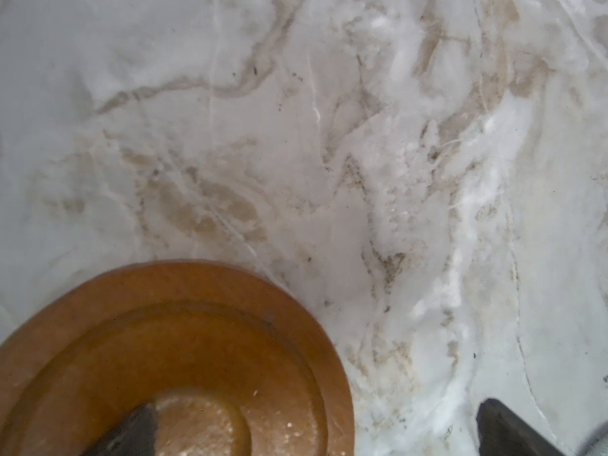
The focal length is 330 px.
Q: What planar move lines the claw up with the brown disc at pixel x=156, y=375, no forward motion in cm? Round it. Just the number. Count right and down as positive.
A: (-4, -1)
